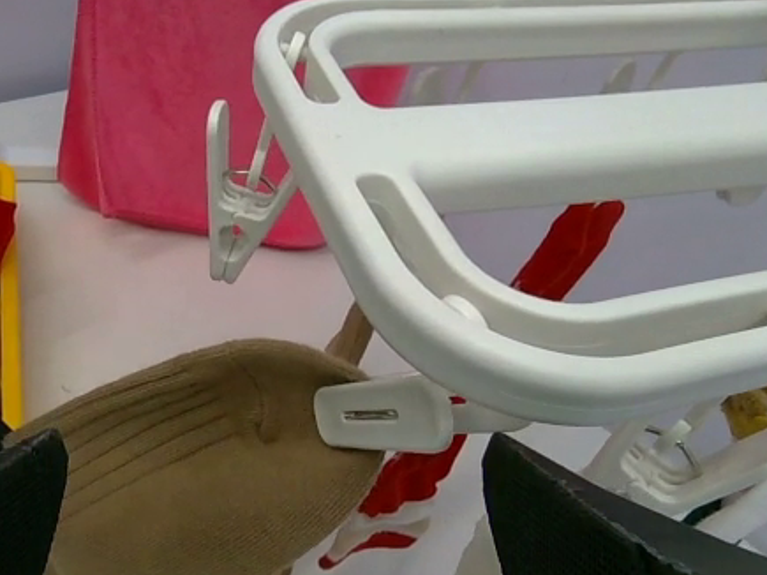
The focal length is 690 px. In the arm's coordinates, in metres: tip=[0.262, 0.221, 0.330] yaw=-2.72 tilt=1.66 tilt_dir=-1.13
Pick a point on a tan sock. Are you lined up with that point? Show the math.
Tan sock: pixel (196, 491)
Spot straight below the gripper: (271, 448)
Error right in the picture ≈ -0.012 m
Error up in the picture ≈ 0.027 m, ignoring height (the point only appears below the landing spot because of the viewpoint)
Picture right, in the arm's axes = (cos(yaw), sin(yaw)) = (cos(-2.72), sin(-2.72)) = (-0.912, -0.409)
Picture up, in the arm's axes = (-sin(yaw), cos(yaw)) = (0.409, -0.912)
Move = error right * picture right + error up * picture up = -0.012 * (-0.912, -0.409) + 0.027 * (0.409, -0.912) = (0.022, -0.020) m
New position = tip + move = (0.262, 0.221) + (0.022, -0.020) = (0.284, 0.201) m
Distance to move = sqrt(0.022^2 + (-0.020)^2) = 0.030 m
Lined up (within 0.02 m)? 0.030 >= 0.02, so no
